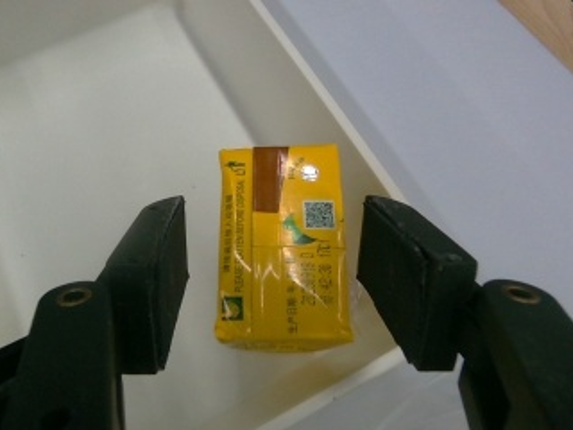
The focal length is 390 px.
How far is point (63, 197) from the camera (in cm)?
24.5
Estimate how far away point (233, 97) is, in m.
0.264
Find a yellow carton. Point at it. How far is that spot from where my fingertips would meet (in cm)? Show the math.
Where the fingertips would meet: at (282, 237), depth ~ 11.2 cm
Yellow carton: at (282, 276), depth ~ 11.5 cm
Ahead = object depth - fingertip depth = 11.5 - 11.2 = 0.3 cm
Right of the fingertips ~ 0.0 cm
Down from the fingertips ~ 1.2 cm
Distance = sqrt(ahead**2 + right**2 + down**2) = sqrt(0.3**2 + 0.0**2 + 1.2**2) = 1.2 cm
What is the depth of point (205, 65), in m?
0.278
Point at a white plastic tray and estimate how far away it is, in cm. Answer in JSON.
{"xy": [77, 103], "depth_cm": 27.1}
